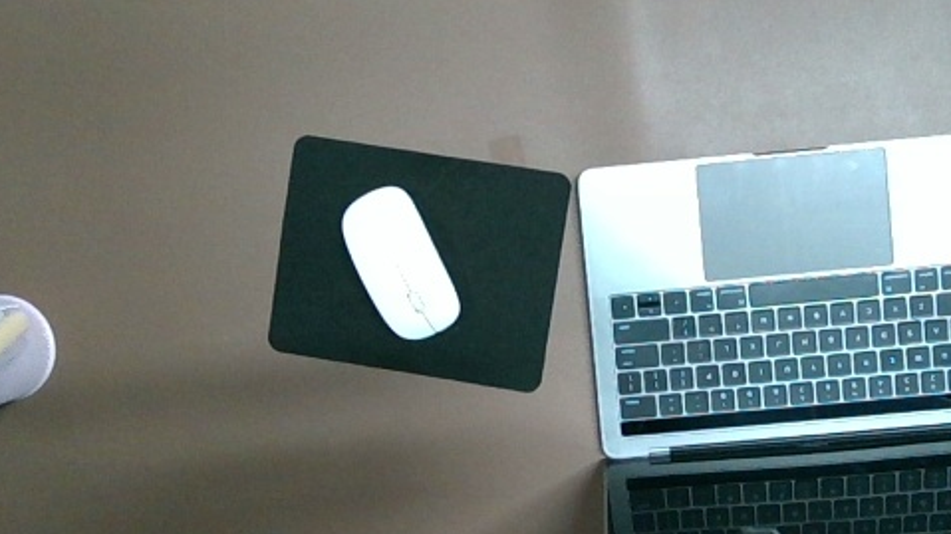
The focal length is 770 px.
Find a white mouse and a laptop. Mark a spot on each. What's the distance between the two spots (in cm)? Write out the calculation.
White mouse: at (392, 251), depth ~ 54.0 cm
Laptop: at (789, 300), depth ~ 54.6 cm
Offset across the image ~ 28.3 cm
Depth offset = 54.6 - 54.0 = 0.6 cm
Total distance = sqrt(offset across the image**2 + depth offset**2) = sqrt(28.3**2 + 0.6**2) = 28.3 cm
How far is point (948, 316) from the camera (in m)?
0.543
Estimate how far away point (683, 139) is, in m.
0.551
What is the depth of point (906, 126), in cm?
54.4
